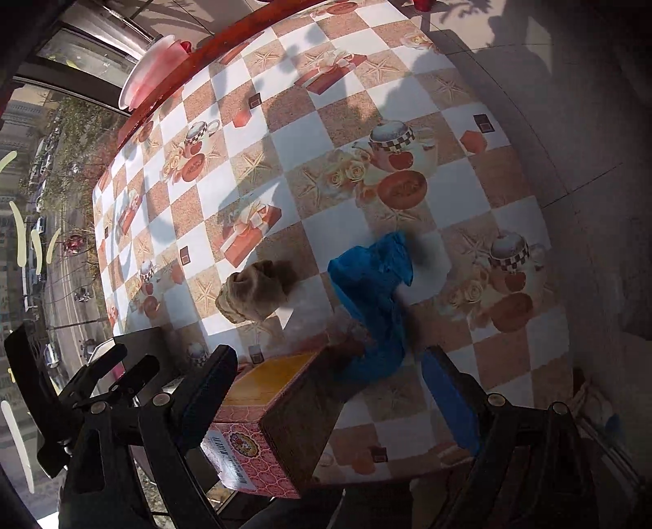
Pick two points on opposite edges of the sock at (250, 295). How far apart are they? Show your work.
True size ≈ 5.5 cm
Edges: (238, 272), (263, 320)
Apparent size = √((263 - 238)² + (320 - 272)²) = 54 px
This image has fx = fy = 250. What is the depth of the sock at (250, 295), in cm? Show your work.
Distance from the camera = focal length · true size / apparent size = 250 · 5.5 / 54 = 25.5 cm
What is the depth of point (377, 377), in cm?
22.5
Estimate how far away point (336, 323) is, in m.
0.264
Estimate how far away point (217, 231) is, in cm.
30.1
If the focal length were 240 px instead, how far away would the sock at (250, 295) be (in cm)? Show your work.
Distance from the camera = focal length · true size / apparent size = 240 · 5.5 / 54 = 24.4 cm
